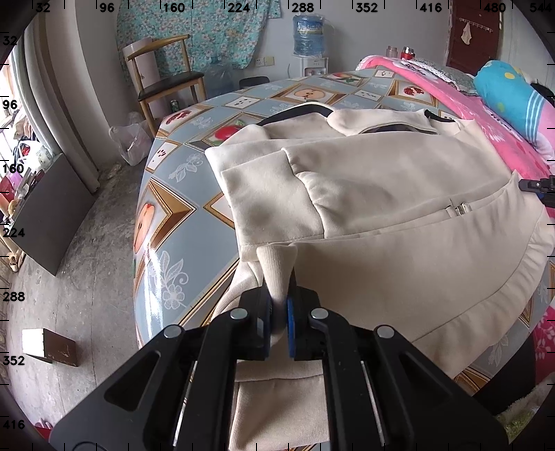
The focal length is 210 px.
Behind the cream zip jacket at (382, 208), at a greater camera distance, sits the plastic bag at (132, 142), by 890 millimeters.
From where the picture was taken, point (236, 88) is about 1455 millimeters away.
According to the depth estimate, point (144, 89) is 951 millimeters from the camera.
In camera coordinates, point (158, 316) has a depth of 147 millimeters.
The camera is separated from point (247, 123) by 327 millimeters.
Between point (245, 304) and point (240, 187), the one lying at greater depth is point (240, 187).
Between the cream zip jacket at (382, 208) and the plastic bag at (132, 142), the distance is 1454 millimeters.
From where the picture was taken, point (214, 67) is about 1250 millimeters away.
